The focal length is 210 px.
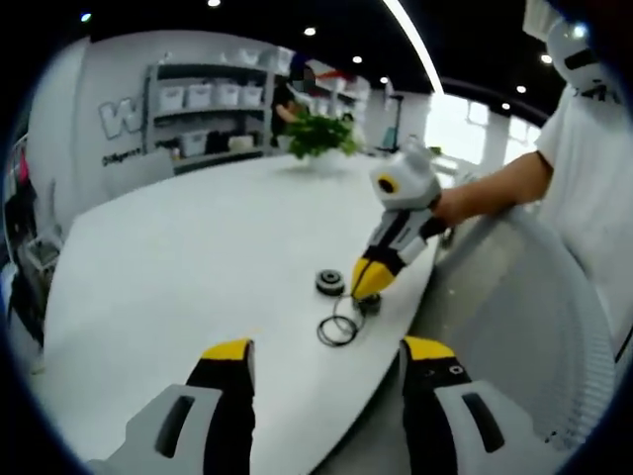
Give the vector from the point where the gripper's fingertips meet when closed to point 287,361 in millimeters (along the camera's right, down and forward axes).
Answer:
(-42, 70, 86)

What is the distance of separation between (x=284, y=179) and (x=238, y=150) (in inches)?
68.36

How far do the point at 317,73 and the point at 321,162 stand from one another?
3.31 meters

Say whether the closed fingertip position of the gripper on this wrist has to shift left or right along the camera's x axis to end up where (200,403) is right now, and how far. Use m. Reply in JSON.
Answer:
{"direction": "left", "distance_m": 0.046}

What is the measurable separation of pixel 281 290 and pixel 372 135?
16.341 feet

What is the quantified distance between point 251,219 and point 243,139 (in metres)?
2.31

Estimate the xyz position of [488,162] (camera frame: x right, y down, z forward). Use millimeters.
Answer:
(3639, -1767, 3311)

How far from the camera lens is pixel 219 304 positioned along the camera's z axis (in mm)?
259

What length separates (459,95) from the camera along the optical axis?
10.121 ft

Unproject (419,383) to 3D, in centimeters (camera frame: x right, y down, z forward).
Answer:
(3.8, 5.5, 6.3)

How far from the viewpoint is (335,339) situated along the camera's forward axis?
232 millimetres

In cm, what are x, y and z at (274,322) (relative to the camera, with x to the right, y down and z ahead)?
(-6.0, 9.9, 24.6)

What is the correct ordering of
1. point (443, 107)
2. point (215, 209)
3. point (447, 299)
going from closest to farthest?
1. point (447, 299)
2. point (215, 209)
3. point (443, 107)

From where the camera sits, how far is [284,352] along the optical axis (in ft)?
0.69

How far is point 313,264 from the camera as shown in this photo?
35.4 centimetres

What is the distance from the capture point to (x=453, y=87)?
10.022ft

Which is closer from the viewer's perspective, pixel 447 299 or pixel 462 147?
pixel 447 299

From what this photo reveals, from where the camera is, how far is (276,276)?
320 millimetres

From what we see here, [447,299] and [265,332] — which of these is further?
[447,299]

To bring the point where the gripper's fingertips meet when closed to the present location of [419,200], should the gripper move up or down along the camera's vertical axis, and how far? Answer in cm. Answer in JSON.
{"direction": "up", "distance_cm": 10.8}

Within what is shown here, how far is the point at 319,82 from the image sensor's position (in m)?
2.60

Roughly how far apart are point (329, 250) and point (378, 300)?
0.16 meters

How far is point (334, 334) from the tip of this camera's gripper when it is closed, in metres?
0.13

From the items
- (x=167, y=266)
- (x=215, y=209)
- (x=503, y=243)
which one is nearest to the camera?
(x=503, y=243)

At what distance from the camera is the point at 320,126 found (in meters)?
0.81

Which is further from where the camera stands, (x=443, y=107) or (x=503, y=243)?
(x=443, y=107)

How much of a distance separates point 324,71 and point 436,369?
4328 mm
